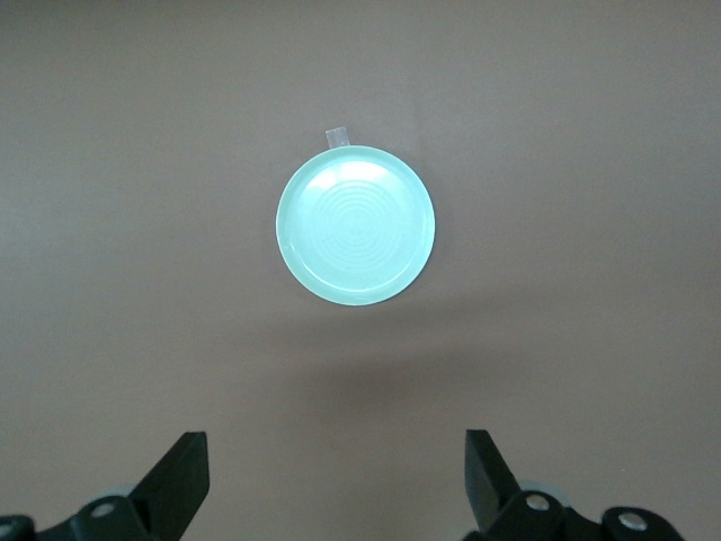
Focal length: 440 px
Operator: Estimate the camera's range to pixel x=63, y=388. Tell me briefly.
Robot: 567 mm from the camera.
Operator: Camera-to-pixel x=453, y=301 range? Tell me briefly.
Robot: It's 524 mm away.
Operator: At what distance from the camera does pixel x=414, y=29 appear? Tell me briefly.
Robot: 484 mm or so.
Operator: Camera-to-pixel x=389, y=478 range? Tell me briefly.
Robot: 560 mm or so.
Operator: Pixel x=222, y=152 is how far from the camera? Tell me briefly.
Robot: It's roughly 514 mm from the lens.
